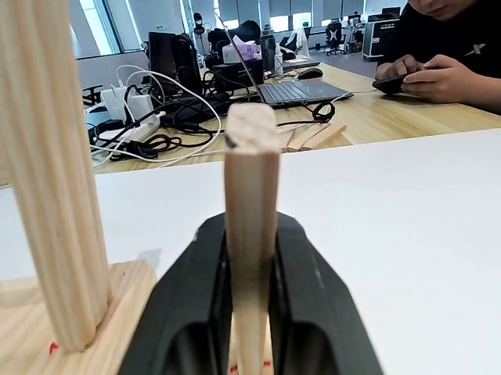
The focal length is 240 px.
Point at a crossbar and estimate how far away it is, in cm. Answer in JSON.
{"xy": [250, 163], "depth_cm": 5.5}
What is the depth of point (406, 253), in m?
0.20
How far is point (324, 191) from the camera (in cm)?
28.2
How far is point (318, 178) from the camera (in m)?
0.31
